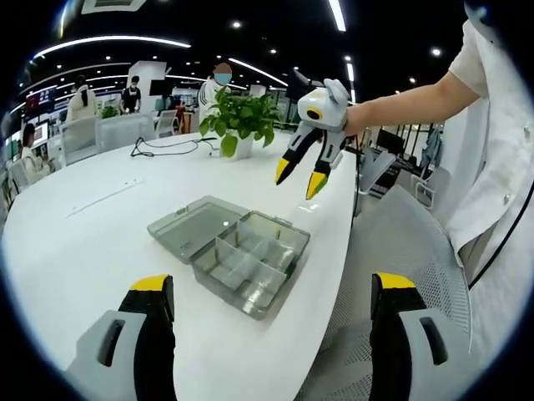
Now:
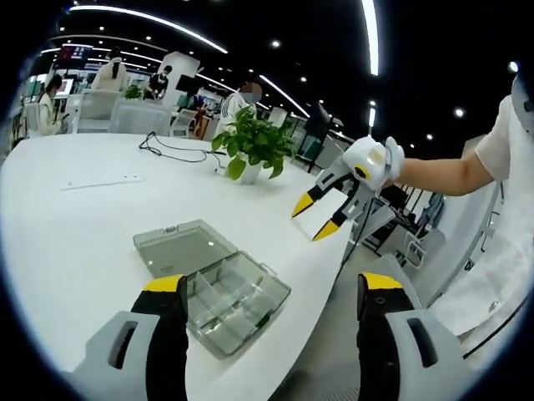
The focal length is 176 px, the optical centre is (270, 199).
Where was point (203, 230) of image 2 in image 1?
[212, 204]
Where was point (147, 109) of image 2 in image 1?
[127, 122]
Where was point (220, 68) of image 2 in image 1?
[188, 63]
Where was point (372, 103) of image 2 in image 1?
[347, 58]
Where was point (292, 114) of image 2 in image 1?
[271, 87]
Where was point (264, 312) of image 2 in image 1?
[288, 261]
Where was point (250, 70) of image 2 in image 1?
[218, 56]
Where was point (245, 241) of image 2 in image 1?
[255, 206]
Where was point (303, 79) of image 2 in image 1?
[273, 51]
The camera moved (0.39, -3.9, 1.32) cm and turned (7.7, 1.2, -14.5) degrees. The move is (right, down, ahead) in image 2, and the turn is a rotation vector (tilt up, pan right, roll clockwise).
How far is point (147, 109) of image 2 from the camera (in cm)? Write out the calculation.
Same point in image 1: (127, 122)
Lens distortion: too large to triangulate
Depth by eye ≈ 84.1 cm
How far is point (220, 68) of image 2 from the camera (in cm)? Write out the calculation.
Same point in image 1: (188, 63)
Lens distortion: too large to triangulate
Depth by eye ≈ 435.9 cm
